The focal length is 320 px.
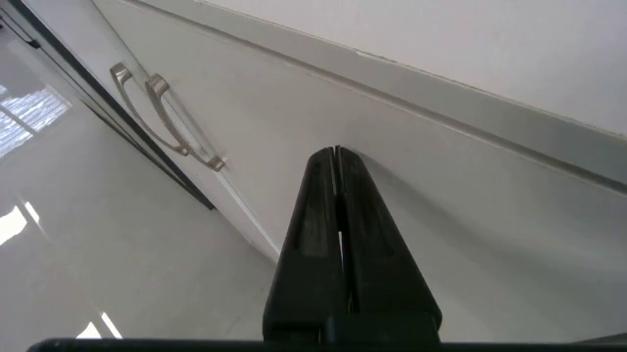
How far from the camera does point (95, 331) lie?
0.959 m

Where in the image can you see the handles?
(162, 122)

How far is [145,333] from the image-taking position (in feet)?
3.003
